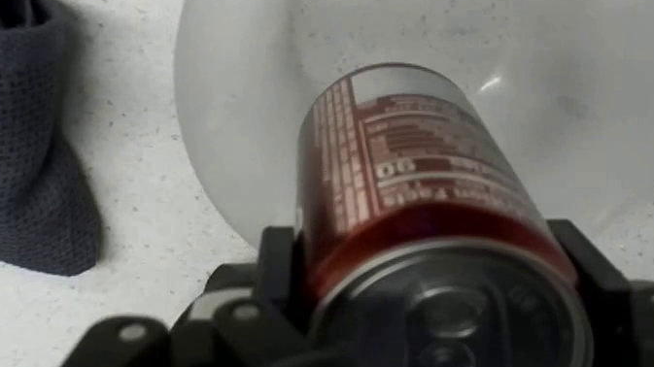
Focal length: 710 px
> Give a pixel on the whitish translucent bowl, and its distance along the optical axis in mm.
x=231, y=41, 275 mm
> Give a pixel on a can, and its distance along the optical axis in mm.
x=416, y=147, 150 mm
